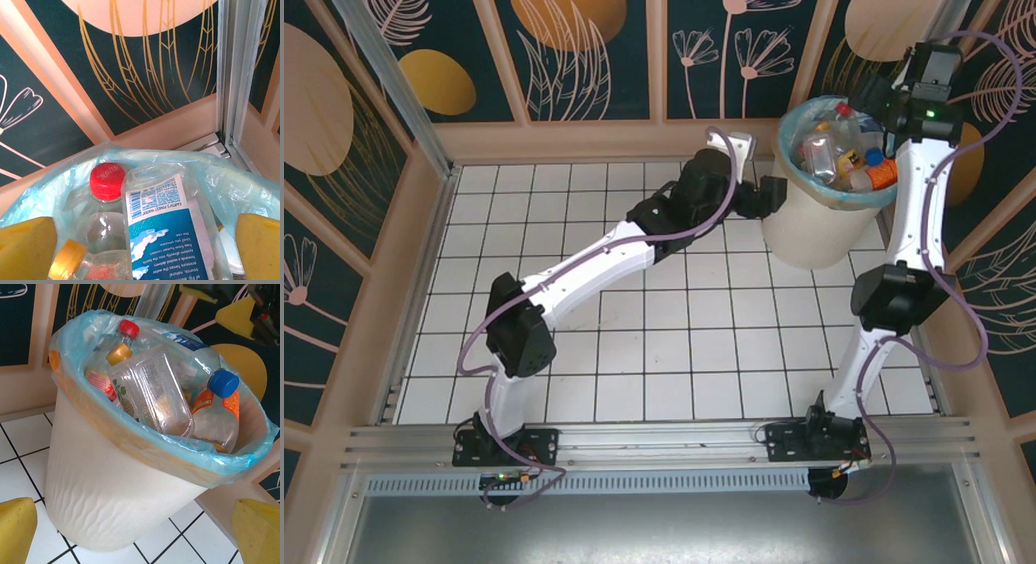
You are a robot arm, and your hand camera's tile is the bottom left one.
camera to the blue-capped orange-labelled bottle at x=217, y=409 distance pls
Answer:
Roughly 27.3cm
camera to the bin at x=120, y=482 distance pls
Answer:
Roughly 22.6cm
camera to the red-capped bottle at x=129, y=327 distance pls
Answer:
Roughly 32.7cm
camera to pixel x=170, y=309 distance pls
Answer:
Roughly 54.5cm
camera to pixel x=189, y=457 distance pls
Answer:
Roughly 18.1cm
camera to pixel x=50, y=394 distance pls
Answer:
Roughly 57.8cm
